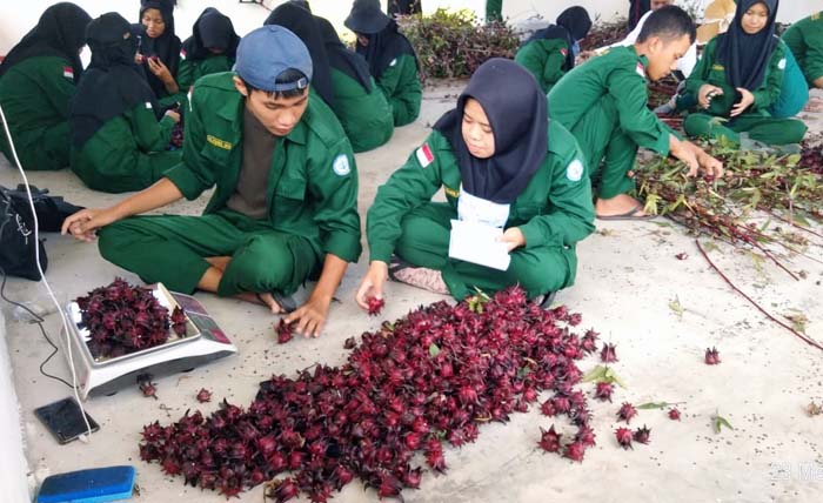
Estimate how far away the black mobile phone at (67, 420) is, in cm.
223.4
